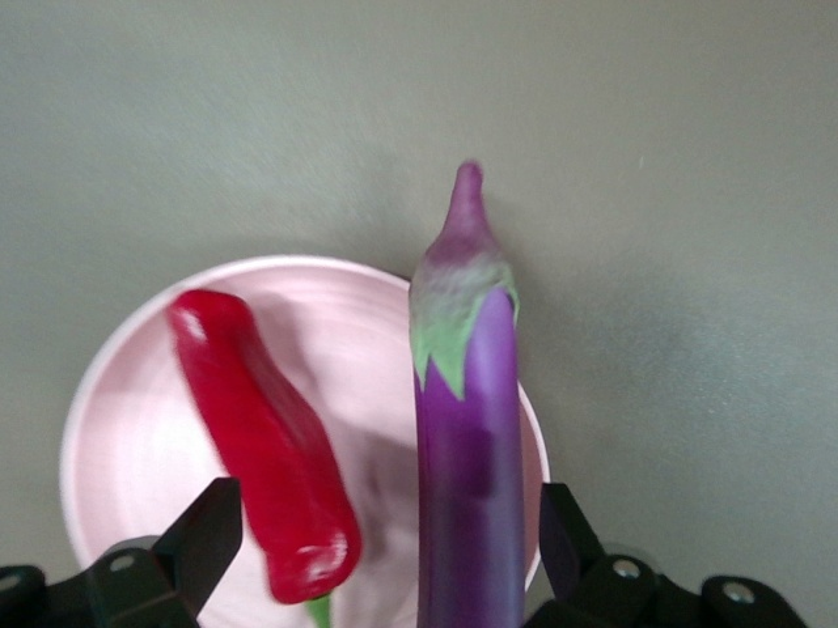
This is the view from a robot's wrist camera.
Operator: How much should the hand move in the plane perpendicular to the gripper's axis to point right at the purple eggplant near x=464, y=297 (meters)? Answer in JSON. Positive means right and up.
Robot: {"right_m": 0.022, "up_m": 0.070}
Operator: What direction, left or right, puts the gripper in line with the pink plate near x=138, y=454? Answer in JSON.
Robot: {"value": "left"}
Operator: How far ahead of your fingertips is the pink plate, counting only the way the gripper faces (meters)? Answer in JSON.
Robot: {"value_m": 0.055}
